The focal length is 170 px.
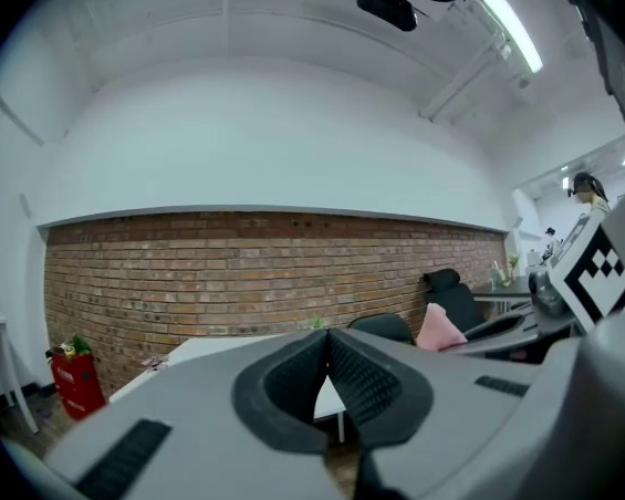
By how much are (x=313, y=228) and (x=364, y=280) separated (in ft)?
1.509

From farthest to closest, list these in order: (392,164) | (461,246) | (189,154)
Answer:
(461,246) → (392,164) → (189,154)

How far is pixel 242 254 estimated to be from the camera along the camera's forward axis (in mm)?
887

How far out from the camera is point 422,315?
1057 mm

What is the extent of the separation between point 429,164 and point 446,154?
1.648ft

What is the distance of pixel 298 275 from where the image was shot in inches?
36.65

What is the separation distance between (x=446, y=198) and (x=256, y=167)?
5.056 feet

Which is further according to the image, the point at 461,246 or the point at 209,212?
the point at 461,246

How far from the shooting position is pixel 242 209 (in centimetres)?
85.1

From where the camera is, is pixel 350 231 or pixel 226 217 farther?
pixel 350 231

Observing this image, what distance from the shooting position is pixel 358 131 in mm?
1070

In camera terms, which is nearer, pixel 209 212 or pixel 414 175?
pixel 209 212

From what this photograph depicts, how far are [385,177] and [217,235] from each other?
113.7cm

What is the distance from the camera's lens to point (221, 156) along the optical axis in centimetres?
80.7

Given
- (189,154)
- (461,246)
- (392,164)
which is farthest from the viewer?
(461,246)

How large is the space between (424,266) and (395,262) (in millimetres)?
302

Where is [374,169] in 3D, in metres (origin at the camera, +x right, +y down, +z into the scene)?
(0.421, -0.555, 1.025)

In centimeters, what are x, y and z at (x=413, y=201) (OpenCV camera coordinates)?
(73.1, -35.3, 105.8)

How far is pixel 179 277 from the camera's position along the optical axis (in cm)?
78.5

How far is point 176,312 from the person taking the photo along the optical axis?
74.4cm

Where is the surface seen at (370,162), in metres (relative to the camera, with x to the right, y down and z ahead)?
(0.394, -0.616, 1.030)

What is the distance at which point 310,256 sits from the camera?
3.174 feet

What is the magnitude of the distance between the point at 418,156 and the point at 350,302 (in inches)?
54.57
